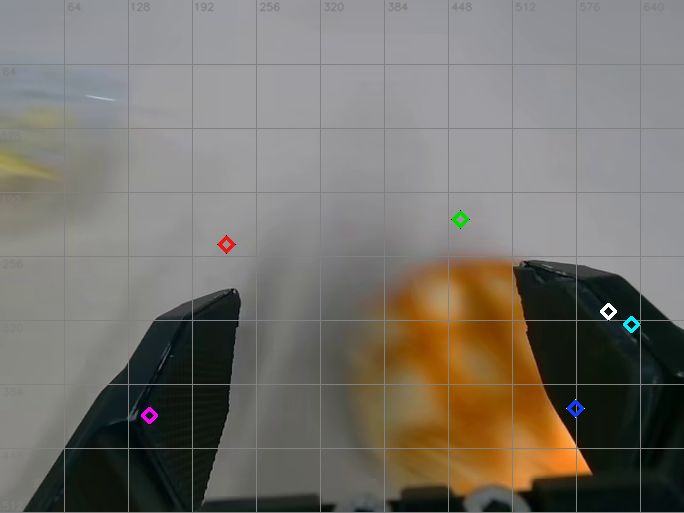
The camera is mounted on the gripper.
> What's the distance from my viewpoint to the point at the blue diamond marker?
Maybe 73 mm.
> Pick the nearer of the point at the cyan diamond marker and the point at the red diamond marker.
The closer one is the point at the cyan diamond marker.
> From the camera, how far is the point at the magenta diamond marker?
60 mm, roughly.
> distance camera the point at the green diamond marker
177 mm from the camera.
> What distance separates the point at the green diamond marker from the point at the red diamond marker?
Looks like 97 mm.
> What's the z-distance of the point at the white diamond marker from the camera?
67 mm or so.
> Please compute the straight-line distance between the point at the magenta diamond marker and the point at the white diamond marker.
About 73 mm apart.
